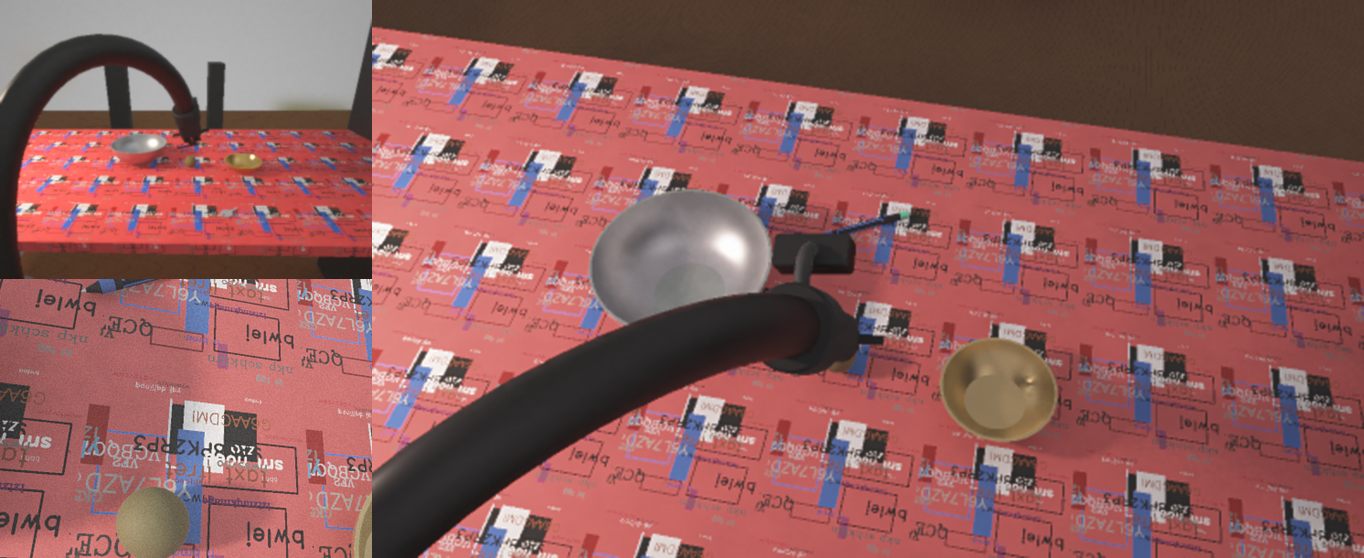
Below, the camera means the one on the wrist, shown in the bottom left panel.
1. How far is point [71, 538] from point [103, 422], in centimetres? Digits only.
7
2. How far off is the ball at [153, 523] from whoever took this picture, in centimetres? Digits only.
16
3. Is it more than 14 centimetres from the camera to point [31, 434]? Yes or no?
yes
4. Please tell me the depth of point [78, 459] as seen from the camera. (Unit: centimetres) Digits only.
21
